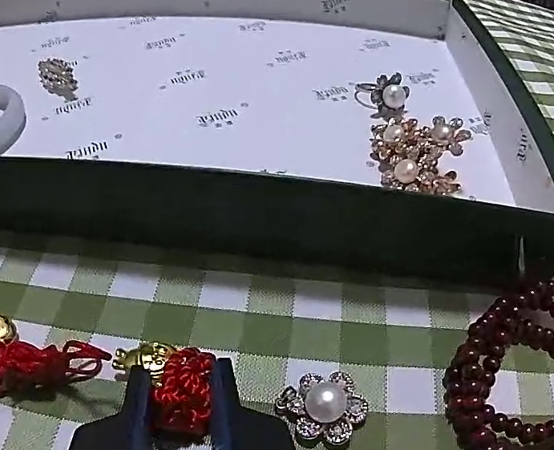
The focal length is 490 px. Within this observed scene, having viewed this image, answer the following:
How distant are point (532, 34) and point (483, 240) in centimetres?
31.6

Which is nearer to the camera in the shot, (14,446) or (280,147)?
(14,446)

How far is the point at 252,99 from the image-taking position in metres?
0.229

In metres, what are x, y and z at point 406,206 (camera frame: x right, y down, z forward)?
(0.037, -0.005, 0.135)

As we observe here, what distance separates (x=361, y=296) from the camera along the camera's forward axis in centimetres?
15.3

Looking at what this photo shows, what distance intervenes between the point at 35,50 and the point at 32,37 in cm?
2.7

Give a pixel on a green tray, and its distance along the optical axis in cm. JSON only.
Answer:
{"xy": [175, 214], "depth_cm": 14.8}

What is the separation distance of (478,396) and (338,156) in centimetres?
11.2

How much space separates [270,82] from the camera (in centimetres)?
24.0

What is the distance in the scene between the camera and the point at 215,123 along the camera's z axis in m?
0.212

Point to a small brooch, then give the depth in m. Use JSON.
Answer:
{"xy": [59, 75], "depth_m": 0.241}

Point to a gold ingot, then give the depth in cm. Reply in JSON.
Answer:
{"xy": [7, 350], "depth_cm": 11.7}

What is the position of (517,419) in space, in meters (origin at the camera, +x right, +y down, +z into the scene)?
(0.068, 0.050, 0.115)

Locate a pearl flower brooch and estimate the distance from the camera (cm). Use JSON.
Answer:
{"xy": [324, 405], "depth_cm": 12.2}

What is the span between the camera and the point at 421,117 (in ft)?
0.745

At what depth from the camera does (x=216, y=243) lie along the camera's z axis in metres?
0.157

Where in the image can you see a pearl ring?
(385, 92)

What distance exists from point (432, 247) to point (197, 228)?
2.88 inches

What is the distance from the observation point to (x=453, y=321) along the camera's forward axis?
14.9cm

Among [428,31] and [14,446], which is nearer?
[14,446]

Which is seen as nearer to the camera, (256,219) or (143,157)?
(256,219)

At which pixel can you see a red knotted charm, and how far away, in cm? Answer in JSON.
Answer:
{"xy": [179, 390], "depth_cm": 11.7}

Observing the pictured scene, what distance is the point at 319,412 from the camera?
0.121m
